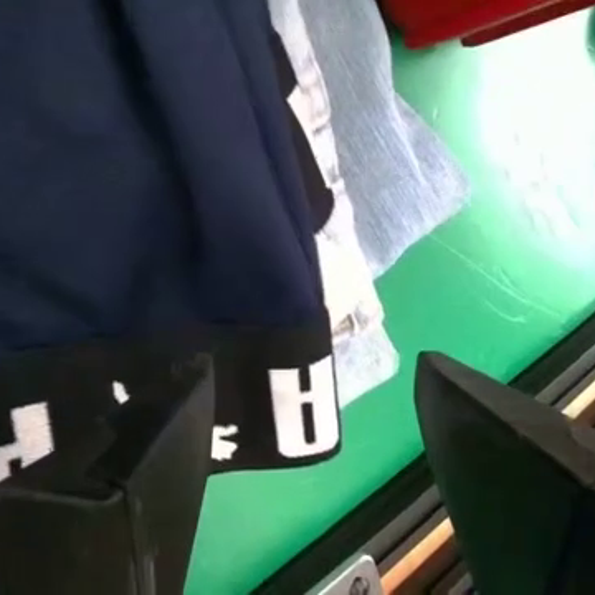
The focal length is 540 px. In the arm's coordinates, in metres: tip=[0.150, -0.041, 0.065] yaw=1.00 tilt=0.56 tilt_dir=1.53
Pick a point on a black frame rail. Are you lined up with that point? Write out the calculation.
Black frame rail: pixel (590, 356)
Spot straight below the gripper: (179, 335)
Error right in the image ≈ 0.223 m
Error up in the image ≈ -0.025 m
Image right, in the arm's axes = (cos(yaw), sin(yaw)) = (cos(1.00), sin(1.00)) = (0.540, 0.841)
Image up, in the arm's axes = (-sin(yaw), cos(yaw)) = (-0.841, 0.540)
Move = error right × image right + error up × image up = 0.223 × (0.540, 0.841) + (-0.025) × (-0.841, 0.540) = (0.141, 0.174) m
New position = tip + move = (0.150, -0.041) + (0.141, 0.174) = (0.291, 0.133) m
Length of the move = √(0.141² + 0.174²) = 0.224 m
Lined up (within 0.02 m)? 0.224 ≥ 0.02, so no
